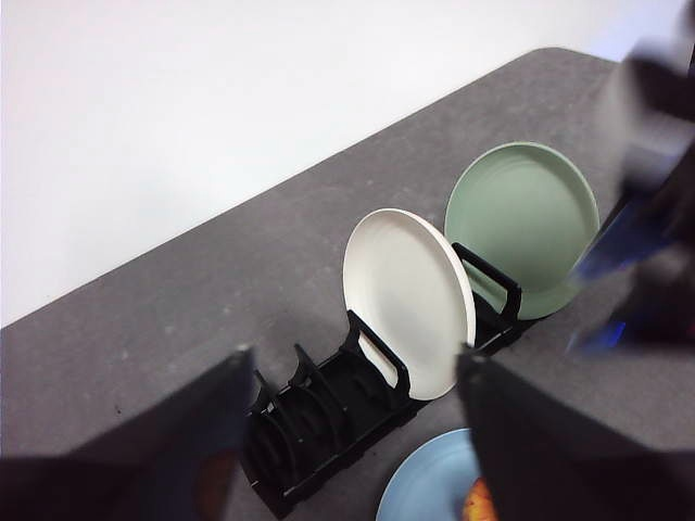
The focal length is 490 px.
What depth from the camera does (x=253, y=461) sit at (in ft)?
1.601

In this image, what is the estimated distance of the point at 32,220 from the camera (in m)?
0.722

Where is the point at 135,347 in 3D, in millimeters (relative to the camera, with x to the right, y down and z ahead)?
(-304, 120, 684)

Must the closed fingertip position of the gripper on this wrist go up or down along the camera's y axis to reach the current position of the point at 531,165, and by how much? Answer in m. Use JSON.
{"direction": "up", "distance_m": 0.132}

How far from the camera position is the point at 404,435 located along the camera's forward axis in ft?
1.686

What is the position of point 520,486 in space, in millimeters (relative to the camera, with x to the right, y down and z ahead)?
(28, 38, 83)

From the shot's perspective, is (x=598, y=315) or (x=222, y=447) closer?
(x=222, y=447)

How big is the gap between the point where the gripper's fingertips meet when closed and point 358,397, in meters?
0.426

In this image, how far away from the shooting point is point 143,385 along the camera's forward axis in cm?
63.3

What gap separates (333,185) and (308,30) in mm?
249

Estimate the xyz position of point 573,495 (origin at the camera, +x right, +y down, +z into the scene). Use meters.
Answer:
(0.030, 0.032, 0.067)

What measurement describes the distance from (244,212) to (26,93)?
0.349 meters

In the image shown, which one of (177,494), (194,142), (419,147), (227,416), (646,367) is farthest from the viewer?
(419,147)

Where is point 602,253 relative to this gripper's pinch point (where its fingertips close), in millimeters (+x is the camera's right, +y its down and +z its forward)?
(164, -32, 198)

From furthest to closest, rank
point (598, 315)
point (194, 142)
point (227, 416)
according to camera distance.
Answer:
1. point (194, 142)
2. point (598, 315)
3. point (227, 416)

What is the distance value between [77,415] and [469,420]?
25.81 inches

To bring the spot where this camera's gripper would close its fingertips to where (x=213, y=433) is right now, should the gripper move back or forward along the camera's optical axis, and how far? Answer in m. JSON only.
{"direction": "back", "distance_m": 0.042}

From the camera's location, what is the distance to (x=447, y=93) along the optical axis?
3.323 feet

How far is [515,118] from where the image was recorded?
89.1 cm

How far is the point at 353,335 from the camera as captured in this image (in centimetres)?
56.5

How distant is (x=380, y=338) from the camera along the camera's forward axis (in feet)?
1.688

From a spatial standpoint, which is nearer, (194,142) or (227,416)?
(227,416)

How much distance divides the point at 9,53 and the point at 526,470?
75.7cm

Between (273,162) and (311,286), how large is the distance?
0.291m

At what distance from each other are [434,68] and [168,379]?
2.410 feet

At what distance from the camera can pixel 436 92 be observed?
0.994 meters

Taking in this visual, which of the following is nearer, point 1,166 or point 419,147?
point 1,166
